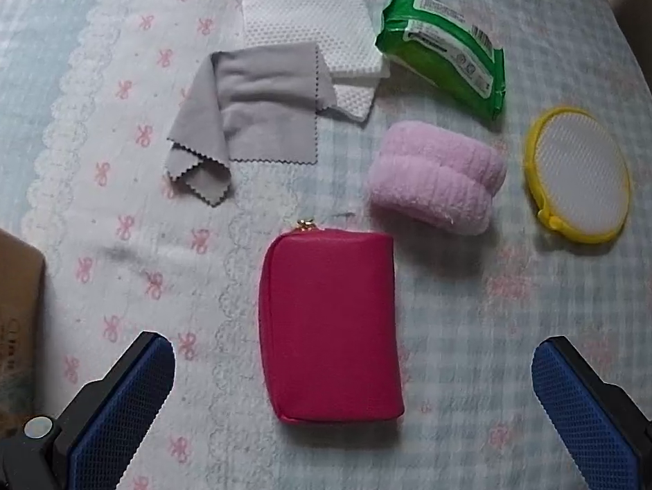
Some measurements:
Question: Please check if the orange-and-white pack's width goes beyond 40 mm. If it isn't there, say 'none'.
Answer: none

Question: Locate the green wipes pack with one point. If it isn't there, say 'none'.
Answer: 442,48

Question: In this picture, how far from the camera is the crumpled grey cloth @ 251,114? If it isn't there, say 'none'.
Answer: 266 mm

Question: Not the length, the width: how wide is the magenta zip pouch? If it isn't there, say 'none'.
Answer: 69 mm

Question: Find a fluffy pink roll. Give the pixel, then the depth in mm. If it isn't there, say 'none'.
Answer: 435,177, 225 mm

